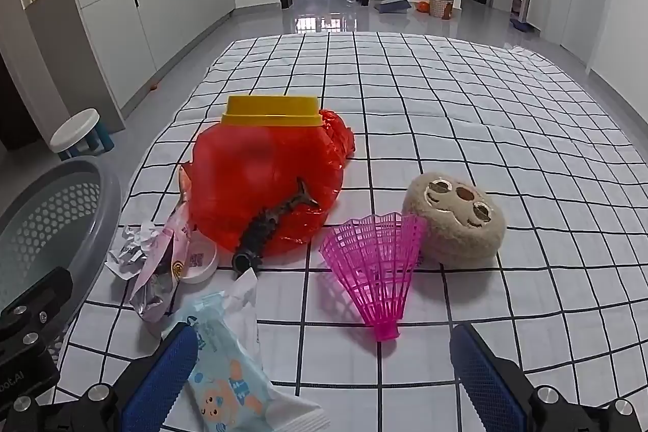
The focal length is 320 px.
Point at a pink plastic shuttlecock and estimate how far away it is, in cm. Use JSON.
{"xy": [371, 254], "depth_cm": 18.2}
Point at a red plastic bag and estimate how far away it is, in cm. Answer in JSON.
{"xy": [244, 171], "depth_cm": 19.5}
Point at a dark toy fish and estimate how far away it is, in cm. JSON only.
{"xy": [247, 258], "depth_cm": 20.3}
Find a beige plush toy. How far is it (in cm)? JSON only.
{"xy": [465, 224], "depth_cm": 18.1}
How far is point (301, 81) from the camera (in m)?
0.378
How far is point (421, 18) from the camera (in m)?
2.077
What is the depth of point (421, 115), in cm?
31.7
